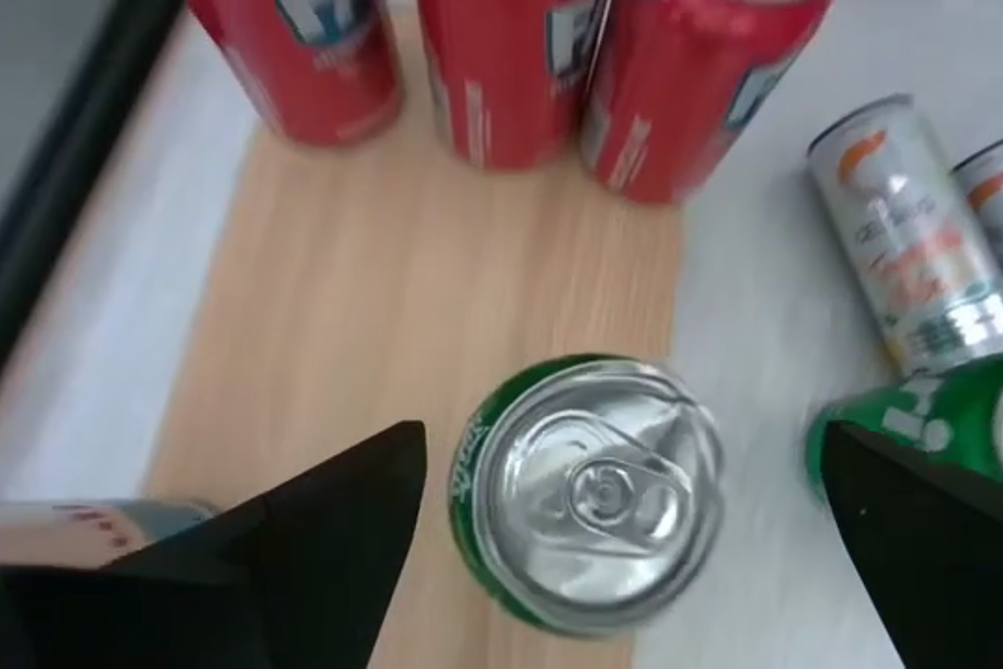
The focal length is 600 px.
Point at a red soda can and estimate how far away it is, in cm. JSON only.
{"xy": [695, 58], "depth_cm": 17.8}
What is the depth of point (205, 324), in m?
0.237
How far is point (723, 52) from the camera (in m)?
0.174
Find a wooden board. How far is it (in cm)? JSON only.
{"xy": [415, 272], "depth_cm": 25.4}
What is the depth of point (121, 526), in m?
0.153
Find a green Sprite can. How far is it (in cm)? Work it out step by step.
Position in the image: (587, 461)
Endpoints: (450, 496), (719, 496)
Size in pixels = 719 - 450 = 269 px
Real size ≈ 5.6 cm
Distance from the camera = focal length * real size / size in pixels = 600 * 5.6 / 269 = 12.5 cm
